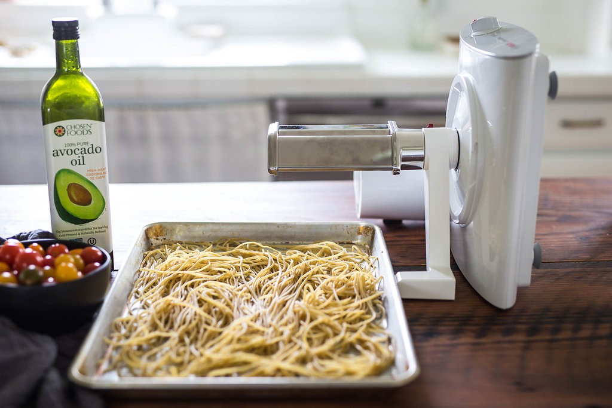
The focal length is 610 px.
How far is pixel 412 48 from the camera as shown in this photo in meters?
2.53

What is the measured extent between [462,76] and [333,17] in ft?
5.86

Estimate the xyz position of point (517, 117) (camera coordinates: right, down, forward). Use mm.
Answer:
(267, -109, 770)

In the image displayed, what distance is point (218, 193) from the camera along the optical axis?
1.29 m

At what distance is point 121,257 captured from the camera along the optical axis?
3.18ft

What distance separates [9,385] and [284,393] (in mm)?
278

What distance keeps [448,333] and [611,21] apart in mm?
2132

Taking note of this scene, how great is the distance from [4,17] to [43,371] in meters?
2.26

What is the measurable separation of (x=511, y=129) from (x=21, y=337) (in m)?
0.63

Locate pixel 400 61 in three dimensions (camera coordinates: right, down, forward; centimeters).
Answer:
(35, -53, 226)

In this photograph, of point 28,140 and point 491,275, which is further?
point 28,140

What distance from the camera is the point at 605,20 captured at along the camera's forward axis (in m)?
2.44

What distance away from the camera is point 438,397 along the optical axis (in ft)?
2.10

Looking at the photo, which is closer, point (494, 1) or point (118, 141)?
point (118, 141)

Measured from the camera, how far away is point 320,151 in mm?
877

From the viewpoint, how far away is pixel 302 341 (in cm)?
70

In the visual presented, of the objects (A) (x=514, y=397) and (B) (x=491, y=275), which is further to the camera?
(B) (x=491, y=275)

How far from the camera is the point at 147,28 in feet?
8.28

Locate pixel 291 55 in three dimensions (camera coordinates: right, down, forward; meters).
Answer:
(-0.05, -0.54, 2.21)

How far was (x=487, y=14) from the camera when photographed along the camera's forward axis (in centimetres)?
260

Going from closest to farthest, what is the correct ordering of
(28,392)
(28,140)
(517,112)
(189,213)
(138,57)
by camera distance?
(28,392)
(517,112)
(189,213)
(28,140)
(138,57)

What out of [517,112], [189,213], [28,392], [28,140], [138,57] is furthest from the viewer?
[138,57]

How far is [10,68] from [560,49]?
214cm
